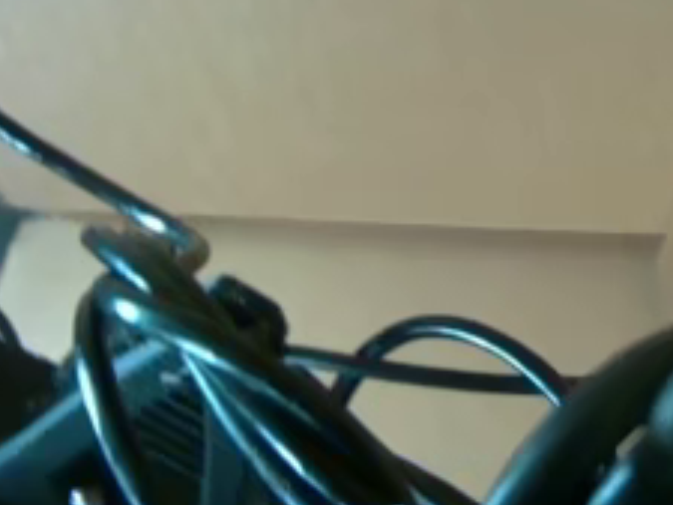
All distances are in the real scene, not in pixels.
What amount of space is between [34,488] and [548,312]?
938mm

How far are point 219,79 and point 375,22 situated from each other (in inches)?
6.83

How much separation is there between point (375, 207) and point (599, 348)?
0.996 feet

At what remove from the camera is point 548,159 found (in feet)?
3.214

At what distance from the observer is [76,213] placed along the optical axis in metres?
1.221

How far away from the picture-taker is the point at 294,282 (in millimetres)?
1166

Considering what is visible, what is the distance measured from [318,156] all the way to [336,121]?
6.9 cm

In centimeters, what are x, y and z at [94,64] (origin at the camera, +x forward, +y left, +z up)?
(92.3, 21.2, 17.1)

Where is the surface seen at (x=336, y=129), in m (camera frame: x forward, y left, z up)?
(0.973, -0.004, 0.122)

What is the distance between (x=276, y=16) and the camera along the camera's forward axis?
2.726 ft

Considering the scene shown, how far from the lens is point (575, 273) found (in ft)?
3.731

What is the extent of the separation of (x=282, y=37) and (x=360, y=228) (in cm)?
37.5

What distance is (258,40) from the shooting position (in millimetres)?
862

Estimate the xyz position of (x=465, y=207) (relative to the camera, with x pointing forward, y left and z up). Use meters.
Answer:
(1.086, -0.147, 0.051)

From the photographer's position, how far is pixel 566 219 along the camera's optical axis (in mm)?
1082

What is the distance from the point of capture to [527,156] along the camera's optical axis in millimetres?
978

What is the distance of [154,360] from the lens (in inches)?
8.12
